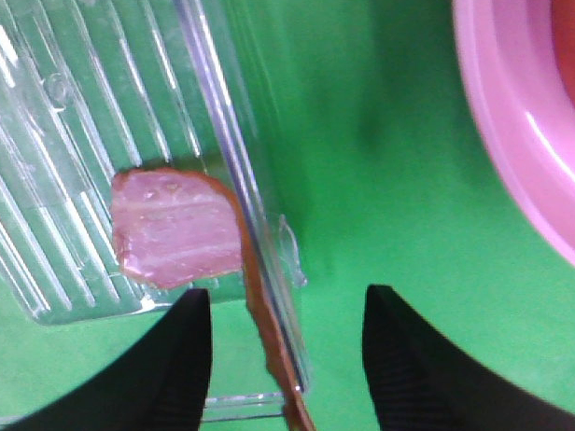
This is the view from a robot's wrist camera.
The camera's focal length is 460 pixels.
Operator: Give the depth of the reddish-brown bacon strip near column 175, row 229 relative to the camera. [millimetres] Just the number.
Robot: 168
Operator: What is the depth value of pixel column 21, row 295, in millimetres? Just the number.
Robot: 197
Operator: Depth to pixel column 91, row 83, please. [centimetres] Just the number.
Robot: 15.0
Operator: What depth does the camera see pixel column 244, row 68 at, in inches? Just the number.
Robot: 5.7
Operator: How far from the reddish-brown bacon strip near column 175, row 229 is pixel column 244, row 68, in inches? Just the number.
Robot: 2.5
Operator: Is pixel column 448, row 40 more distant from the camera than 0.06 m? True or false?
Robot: True
